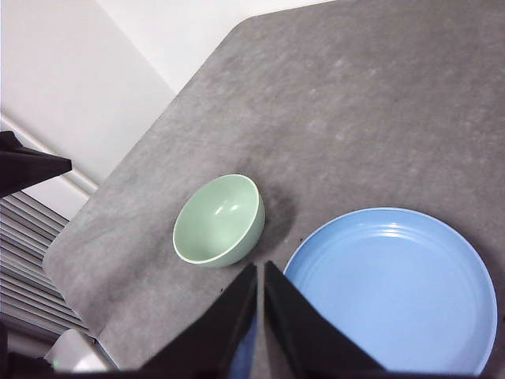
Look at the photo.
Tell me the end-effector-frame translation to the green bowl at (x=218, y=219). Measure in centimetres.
left by 6.1 cm; down by 16.7 cm; forward by 38.1 cm

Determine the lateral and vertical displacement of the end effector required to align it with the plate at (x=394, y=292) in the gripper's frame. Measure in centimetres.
right by 13.1 cm; down by 14.7 cm

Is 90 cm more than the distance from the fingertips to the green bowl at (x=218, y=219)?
yes

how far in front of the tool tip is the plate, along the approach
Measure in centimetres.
18.1 cm

